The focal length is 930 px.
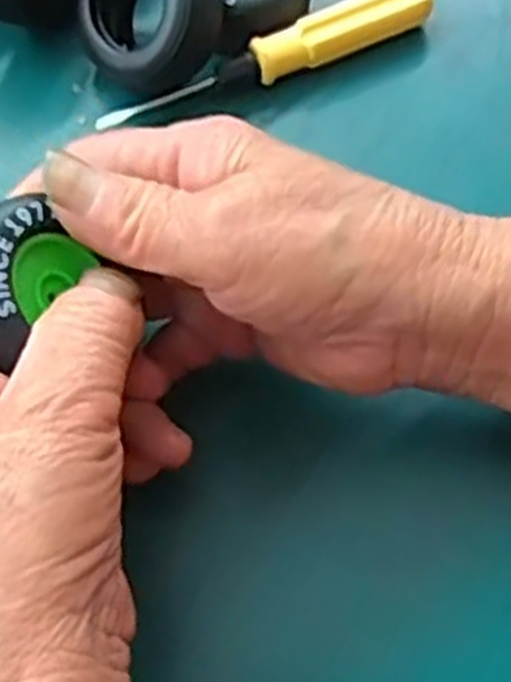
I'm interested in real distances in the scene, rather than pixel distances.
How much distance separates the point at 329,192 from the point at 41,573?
0.362 ft

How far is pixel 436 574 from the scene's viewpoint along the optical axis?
26.8 centimetres

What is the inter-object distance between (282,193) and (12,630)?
0.378 ft

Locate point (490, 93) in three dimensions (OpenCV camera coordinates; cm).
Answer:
(8.6, -8.8, 35.2)

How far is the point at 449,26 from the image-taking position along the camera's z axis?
0.360m

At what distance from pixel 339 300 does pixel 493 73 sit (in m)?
0.169

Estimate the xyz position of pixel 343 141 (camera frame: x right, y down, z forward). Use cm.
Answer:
(3.2, -6.9, 34.6)

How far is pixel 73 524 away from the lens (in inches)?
7.88

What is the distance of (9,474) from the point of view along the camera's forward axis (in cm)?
20.1

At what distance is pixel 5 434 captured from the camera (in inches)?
8.13

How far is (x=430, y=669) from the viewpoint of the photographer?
253mm

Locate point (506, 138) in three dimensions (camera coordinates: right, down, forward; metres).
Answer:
(0.091, -0.071, 0.346)

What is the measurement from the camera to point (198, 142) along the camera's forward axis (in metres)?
0.245

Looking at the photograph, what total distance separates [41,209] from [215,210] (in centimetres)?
4.6

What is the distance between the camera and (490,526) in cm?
27.2

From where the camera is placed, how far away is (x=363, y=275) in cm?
22.4

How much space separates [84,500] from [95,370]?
0.031m
